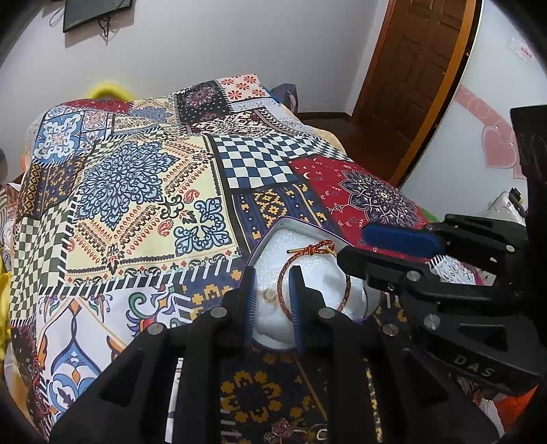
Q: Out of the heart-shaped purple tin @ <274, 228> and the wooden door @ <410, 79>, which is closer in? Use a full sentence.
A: For the heart-shaped purple tin @ <274, 228> versus the wooden door @ <410, 79>, closer to the camera is the heart-shaped purple tin.
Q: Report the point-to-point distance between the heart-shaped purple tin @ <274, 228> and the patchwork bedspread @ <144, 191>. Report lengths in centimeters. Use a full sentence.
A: Taking depth into account, the heart-shaped purple tin @ <274, 228> and the patchwork bedspread @ <144, 191> are 13.5 cm apart.
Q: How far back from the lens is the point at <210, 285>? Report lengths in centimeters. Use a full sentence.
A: In camera coordinates, the point at <210, 285> has a depth of 15.6 cm.
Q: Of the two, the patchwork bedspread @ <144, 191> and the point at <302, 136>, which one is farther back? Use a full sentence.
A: Between the point at <302, 136> and the patchwork bedspread @ <144, 191>, the one that lies farther from the camera is the point at <302, 136>.
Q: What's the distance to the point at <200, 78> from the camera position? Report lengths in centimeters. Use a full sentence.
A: The distance between the lens and the point at <200, 78> is 100.3 cm.
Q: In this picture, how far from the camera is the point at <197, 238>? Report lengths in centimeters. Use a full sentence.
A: The point at <197, 238> is at a depth of 17.5 cm.
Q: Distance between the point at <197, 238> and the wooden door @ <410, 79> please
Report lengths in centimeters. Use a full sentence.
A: The direct distance between the point at <197, 238> and the wooden door @ <410, 79> works out to 187.6 cm.
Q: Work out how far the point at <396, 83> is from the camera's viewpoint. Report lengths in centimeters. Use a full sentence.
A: The depth at the point at <396, 83> is 125.3 cm.
